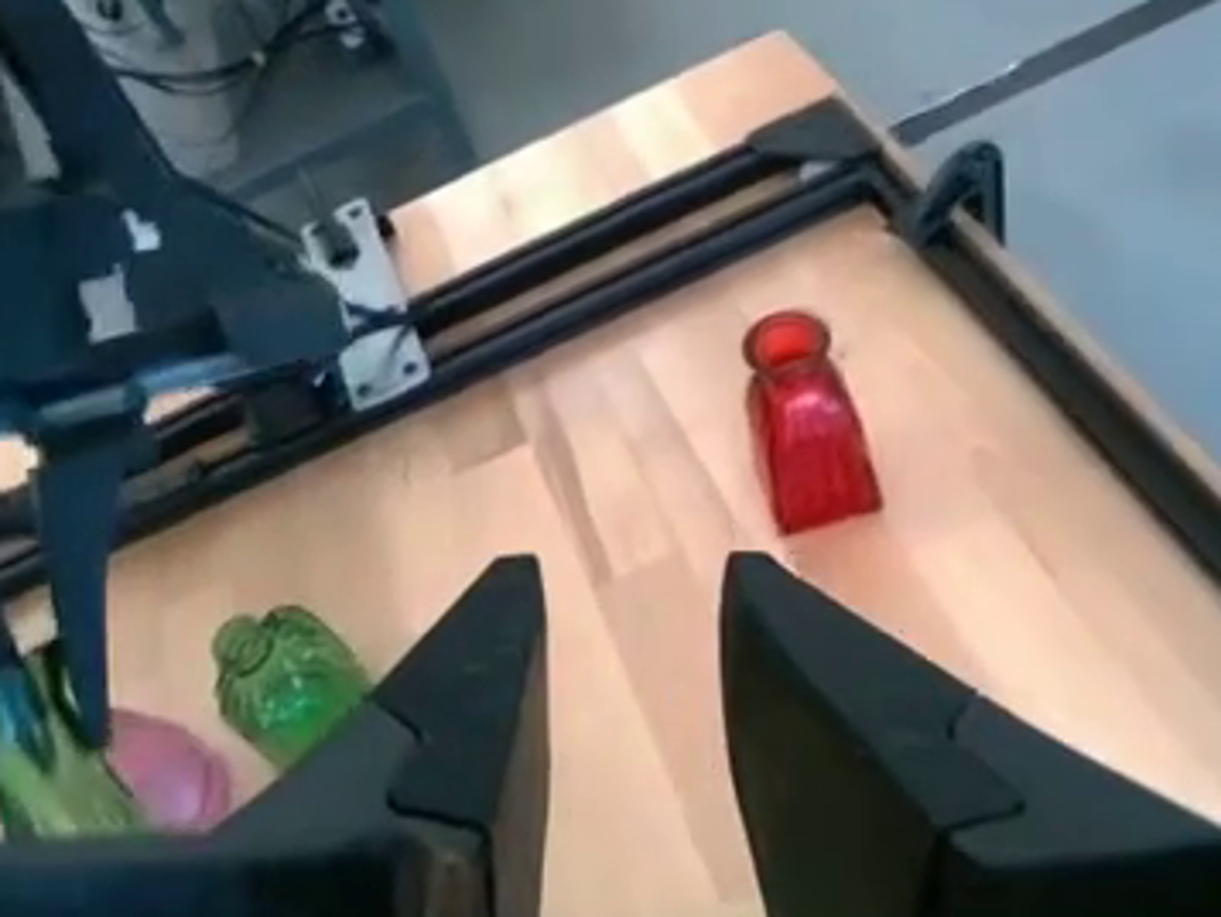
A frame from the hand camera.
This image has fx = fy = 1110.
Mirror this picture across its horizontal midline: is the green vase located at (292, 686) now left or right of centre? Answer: left
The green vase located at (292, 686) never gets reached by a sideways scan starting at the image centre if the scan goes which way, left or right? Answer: right
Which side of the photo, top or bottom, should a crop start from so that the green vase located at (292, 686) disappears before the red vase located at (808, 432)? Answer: bottom
